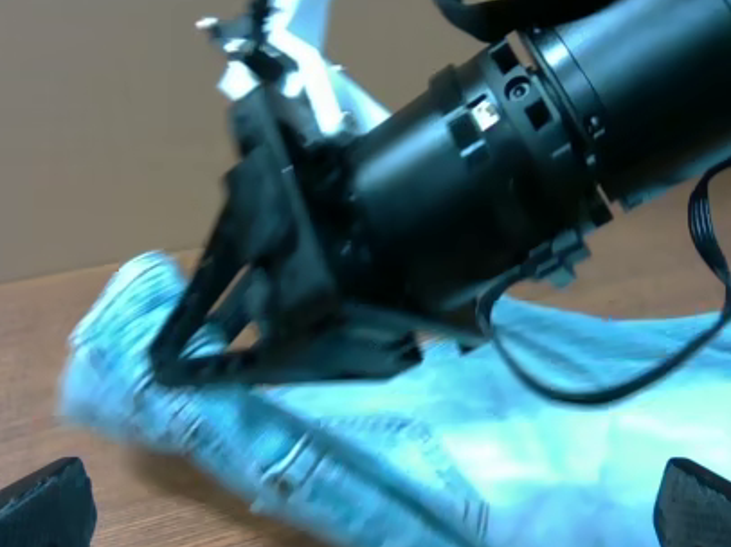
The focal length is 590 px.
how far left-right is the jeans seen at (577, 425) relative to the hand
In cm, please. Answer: My estimate is 11.5 centimeters to the right.
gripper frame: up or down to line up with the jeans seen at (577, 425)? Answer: It's down in the gripper's frame.
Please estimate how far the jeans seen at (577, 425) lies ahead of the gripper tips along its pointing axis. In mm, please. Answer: 199 millimeters forward.
